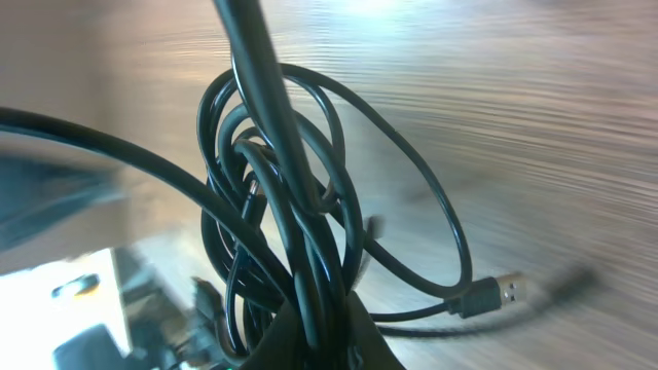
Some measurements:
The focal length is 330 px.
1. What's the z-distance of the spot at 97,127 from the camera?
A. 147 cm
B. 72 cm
B
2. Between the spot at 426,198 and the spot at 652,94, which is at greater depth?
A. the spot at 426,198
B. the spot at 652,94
A
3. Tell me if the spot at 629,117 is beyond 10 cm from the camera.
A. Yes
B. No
A
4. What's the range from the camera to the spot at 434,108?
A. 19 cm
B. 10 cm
A
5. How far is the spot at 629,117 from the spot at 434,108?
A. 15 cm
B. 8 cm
B
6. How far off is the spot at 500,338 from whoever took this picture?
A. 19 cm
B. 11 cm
A
